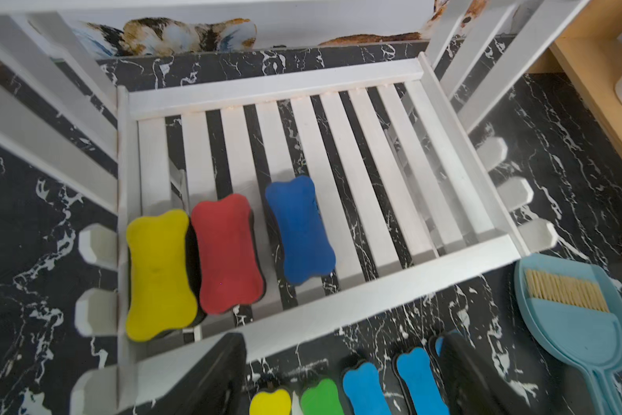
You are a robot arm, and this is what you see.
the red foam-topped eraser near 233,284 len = 2.6 inches.
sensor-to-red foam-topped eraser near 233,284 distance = 6.5 inches.
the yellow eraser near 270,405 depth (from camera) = 10.0 inches.
